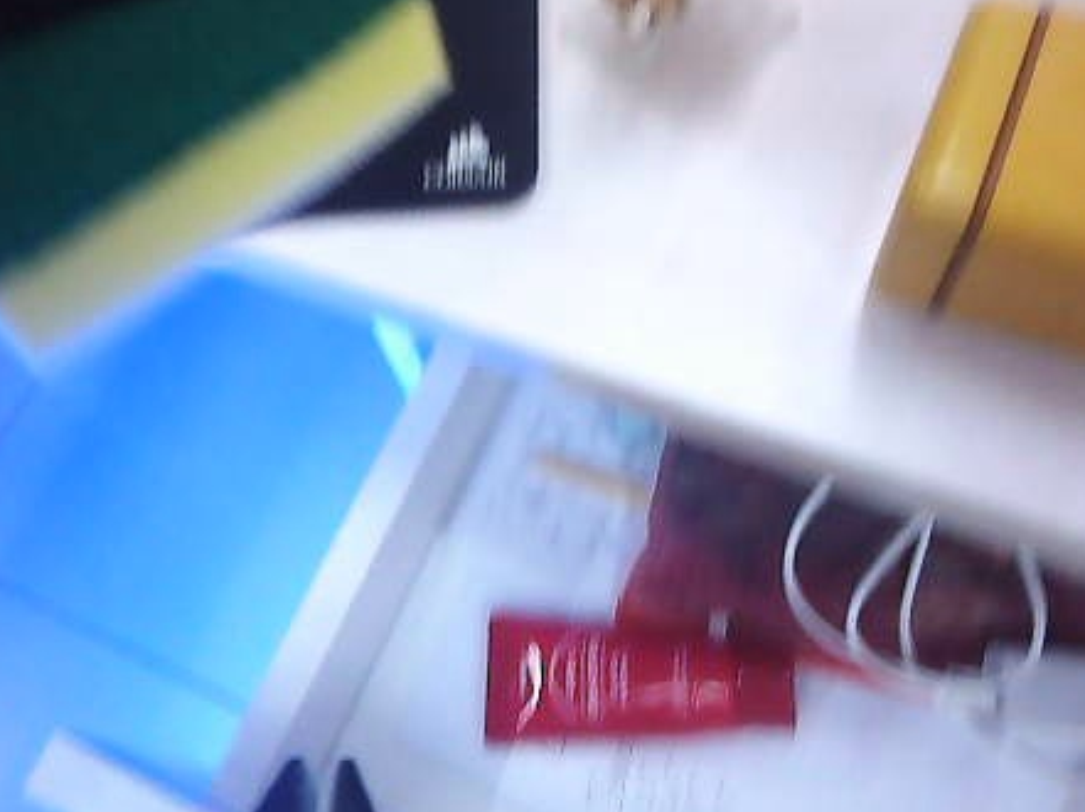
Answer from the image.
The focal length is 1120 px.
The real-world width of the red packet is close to four centimetres.
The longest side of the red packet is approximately twelve centimetres.
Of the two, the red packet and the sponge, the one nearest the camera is the sponge.
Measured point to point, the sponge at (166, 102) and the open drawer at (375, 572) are twenty-eight centimetres apart.
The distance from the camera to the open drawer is forty-five centimetres.
